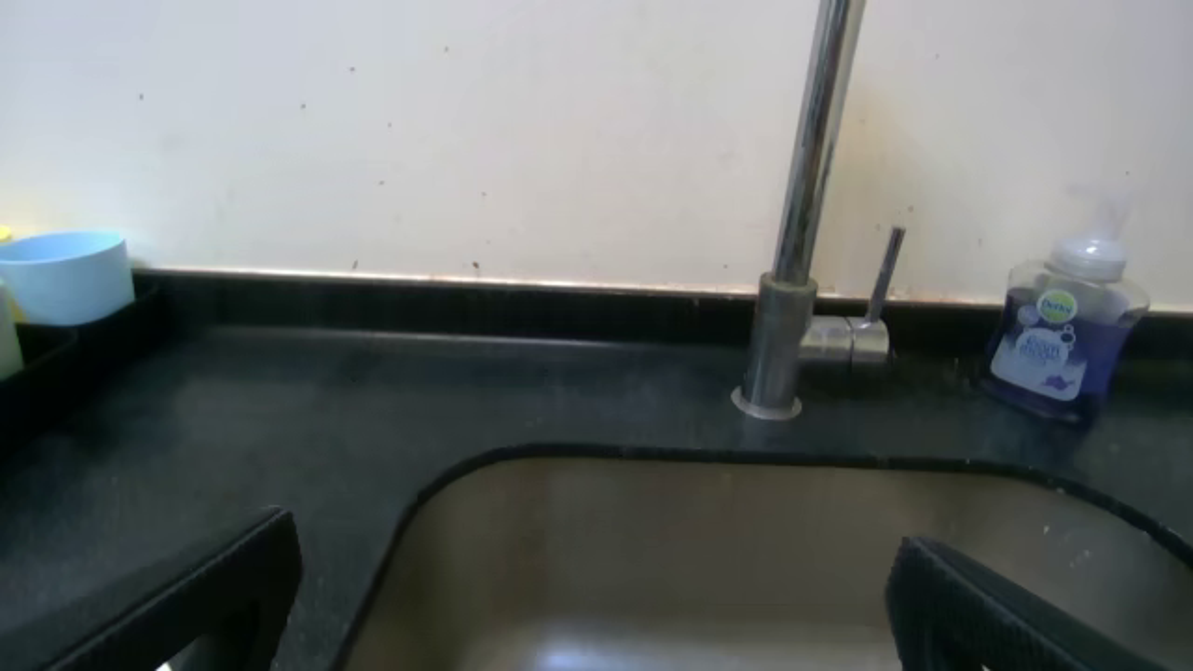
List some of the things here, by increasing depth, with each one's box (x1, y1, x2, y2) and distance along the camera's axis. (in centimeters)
1. silver faucet: [733, 0, 904, 419]; 39.0 cm
2. black tray: [0, 285, 170, 459]; 39.7 cm
3. purple soap bottle: [982, 199, 1148, 425]; 40.9 cm
4. metal sink: [345, 459, 1193, 671]; 41.5 cm
5. light blue cup: [0, 231, 134, 326]; 42.1 cm

